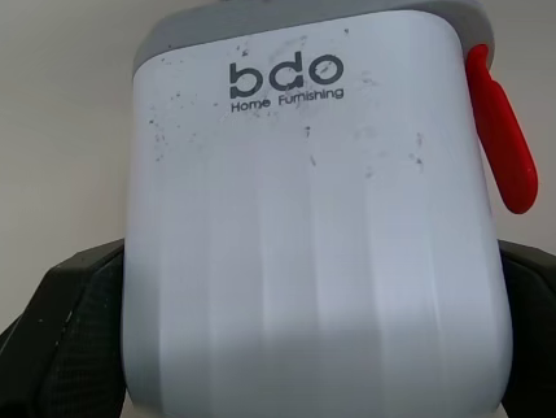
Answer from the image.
What's the camera depth reading for the spot at pixel (x=165, y=318)?
A. 0.073 metres
B. 0.250 metres
C. 0.135 metres
=> A.
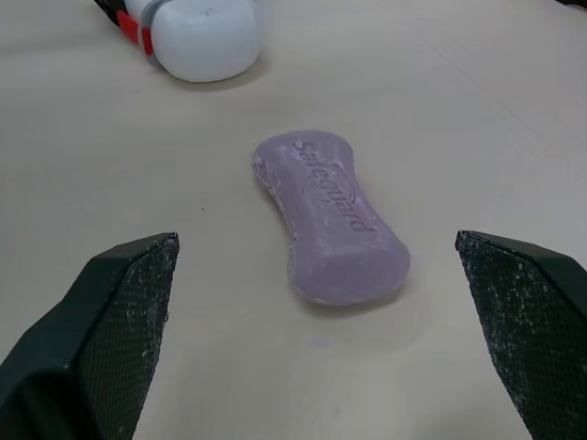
What's the camera depth reading for the spot at pixel (x=272, y=168)?
A. 0.108 metres
B. 0.182 metres
C. 0.064 metres
D. 0.307 metres
=> B.
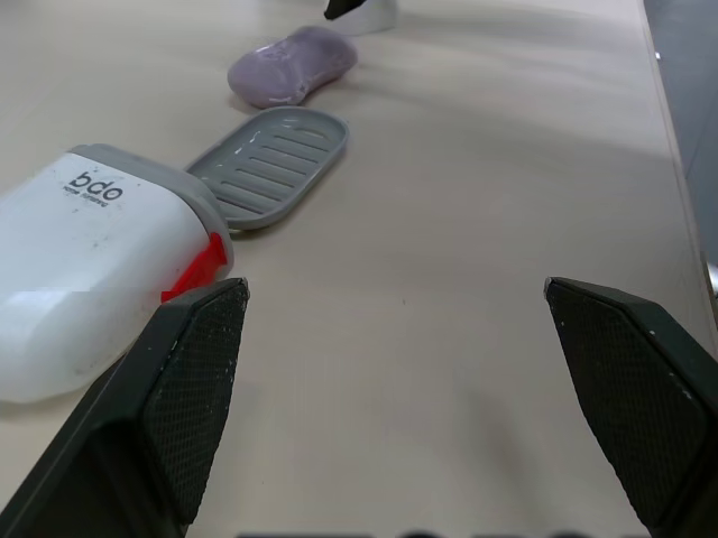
What's the camera depth reading for the spot at pixel (x=657, y=442)?
A. 0.198 metres
B. 0.065 metres
C. 0.114 metres
D. 0.344 metres
=> B.
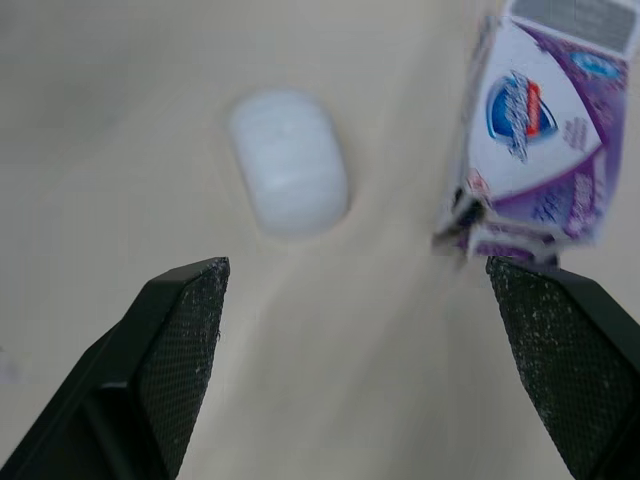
What's the camera depth reading for the spot at pixel (x=371, y=309)?
A. 0.160 metres
B. 0.034 metres
C. 0.074 metres
=> A.
